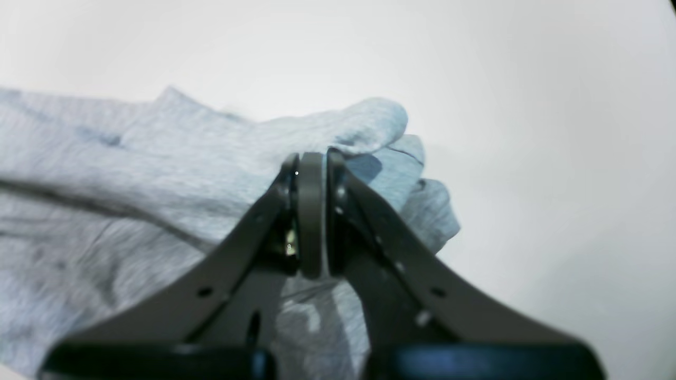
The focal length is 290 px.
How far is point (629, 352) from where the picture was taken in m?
0.218

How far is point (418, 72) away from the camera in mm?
246

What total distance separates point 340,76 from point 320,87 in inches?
0.76

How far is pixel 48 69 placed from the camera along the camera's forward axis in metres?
0.215

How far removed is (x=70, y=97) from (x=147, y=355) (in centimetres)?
25.6

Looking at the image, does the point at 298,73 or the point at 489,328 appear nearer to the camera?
the point at 489,328

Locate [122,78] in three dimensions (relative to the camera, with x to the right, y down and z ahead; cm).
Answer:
(-16.5, -8.6, 22.0)

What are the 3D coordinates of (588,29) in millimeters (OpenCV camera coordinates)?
(240, -155, 273)

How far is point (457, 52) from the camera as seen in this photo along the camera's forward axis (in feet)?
0.834

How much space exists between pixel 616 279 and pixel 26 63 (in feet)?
1.602

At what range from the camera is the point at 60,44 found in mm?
220

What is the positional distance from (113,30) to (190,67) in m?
0.069

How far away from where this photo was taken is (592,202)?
0.783 feet

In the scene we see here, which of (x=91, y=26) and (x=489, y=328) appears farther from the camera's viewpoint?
(x=91, y=26)

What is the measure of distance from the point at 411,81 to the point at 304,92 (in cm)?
9.0

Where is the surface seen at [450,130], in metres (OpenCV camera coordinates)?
(0.093, -0.050, 0.239)

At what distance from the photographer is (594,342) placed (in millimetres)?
216

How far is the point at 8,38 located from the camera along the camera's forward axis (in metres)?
0.217

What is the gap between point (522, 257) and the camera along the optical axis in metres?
0.224

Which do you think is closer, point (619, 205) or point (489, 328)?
point (489, 328)

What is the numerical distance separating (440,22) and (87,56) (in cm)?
29.1
